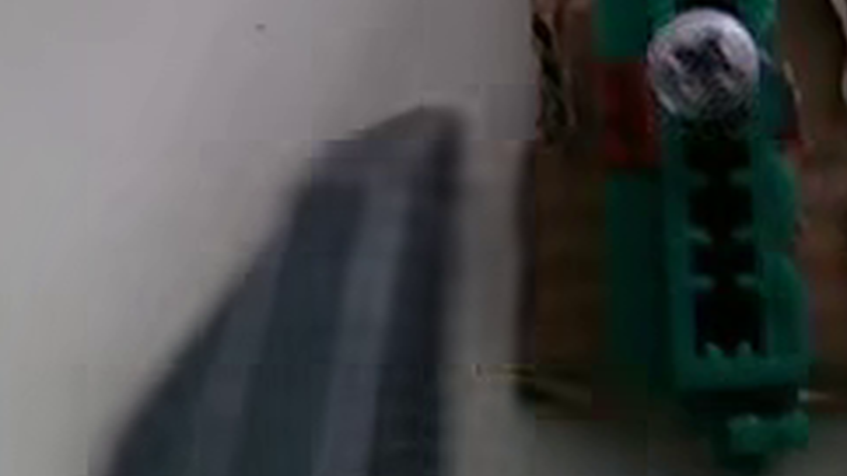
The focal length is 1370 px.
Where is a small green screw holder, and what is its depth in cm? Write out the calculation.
Location: (726, 323)
Edge pixels: (600, 104), (789, 91)
Span in the image = sqrt((789 - 600)**2 + (104 - 91)**2) = 189 px
Actual span ~ 1.2 cm
Distance from the camera = focal length * actual span / span in the image = 1370 * 1.2 / 189 = 8.7 cm
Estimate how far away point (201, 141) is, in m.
0.104
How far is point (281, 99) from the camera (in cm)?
10.4
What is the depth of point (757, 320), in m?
0.083
